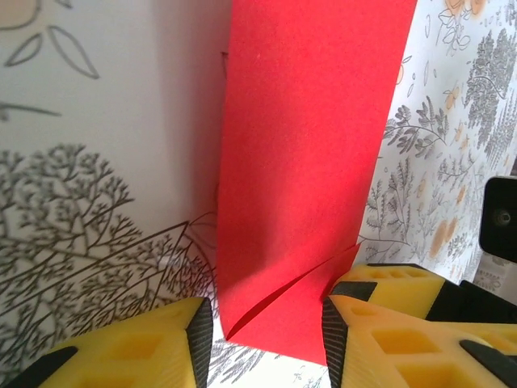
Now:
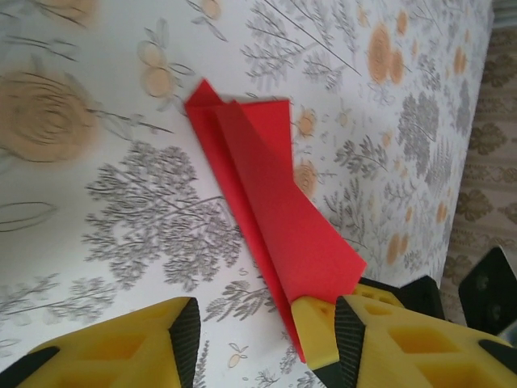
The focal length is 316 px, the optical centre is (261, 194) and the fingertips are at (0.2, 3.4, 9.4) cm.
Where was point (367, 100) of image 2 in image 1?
[434, 43]
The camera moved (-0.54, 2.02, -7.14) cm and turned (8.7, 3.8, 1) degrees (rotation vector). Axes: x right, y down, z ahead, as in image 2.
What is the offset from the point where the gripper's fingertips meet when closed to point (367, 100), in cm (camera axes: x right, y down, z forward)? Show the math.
Match in image 1: (434, 43)
Lens distortion: small
Without the rotation = (434, 43) rotated by (-8.7, -3.8, -1) degrees = (397, 100)
Disparity in x = 397 - 367 = 30 px
Pixels from centre = 397 - 261 = 136 px
Depth = (focal length * move right - pixels from centre * move ahead) / disparity = (316 * (-0.54) - 136 * (-7.14)) / 30 = (-170.64 - (-971.04)) / 30 = 800.4 / 30 = 26.7 cm
Right of the camera = (x - centre x) * depth / focal length = (367 - 261) * 26.7 / 316 = 9.0 cm
Down from the camera = (y - centre y) * depth / focal length = (100 - 194) * 26.7 / 316 = -7.9 cm
From the fingertips = (right, down, depth) - fingertips = (9.0, -7.9, 26.7) - (0.2, 3.4, 9.4) = (8.8, -11.3, 17.3) cm
Is that point where the fingertips would close? no
